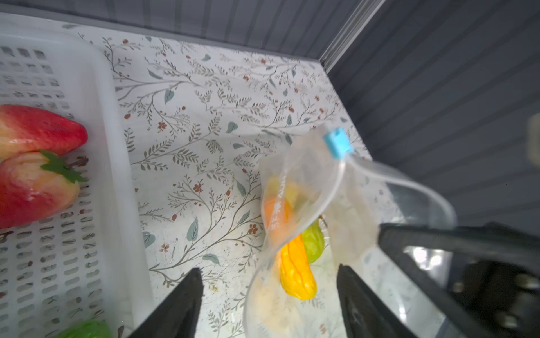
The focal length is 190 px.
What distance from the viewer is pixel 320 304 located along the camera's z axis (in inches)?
12.01

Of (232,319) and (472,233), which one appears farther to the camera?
(232,319)

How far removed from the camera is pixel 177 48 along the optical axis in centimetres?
38.4

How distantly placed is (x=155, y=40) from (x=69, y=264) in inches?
14.50

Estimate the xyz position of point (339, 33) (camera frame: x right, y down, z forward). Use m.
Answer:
(0.219, -0.403, 0.600)

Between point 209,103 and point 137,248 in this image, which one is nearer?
point 137,248

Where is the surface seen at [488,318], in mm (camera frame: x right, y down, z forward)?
(120, 76, 103)

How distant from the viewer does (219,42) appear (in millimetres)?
458

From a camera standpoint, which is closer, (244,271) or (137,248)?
(137,248)

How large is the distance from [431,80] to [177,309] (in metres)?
0.624

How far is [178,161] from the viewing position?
0.297 m

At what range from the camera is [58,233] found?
0.678 feet

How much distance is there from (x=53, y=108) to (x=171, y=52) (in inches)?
8.53

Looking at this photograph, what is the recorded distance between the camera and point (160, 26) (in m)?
0.400

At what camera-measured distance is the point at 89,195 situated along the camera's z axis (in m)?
0.232

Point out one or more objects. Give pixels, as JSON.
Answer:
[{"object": "strawberry", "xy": [35, 188]}]

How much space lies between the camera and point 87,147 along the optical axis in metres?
0.253

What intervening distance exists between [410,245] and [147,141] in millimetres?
334
